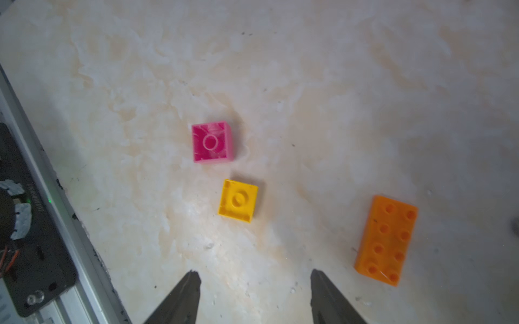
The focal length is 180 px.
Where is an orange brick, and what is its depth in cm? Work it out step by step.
Position in the image: (388, 231)
Endpoints: (375, 278), (397, 201)
Apparent size = √((397 - 375)² + (278 - 201)²) = 80 px
Physical size ≈ 6.2 cm
Distance = focal length × physical size / apparent size = 180 × 6.2 / 80 = 13.9 cm
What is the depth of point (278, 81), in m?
0.17
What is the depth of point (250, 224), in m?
0.17
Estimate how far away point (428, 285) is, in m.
0.15
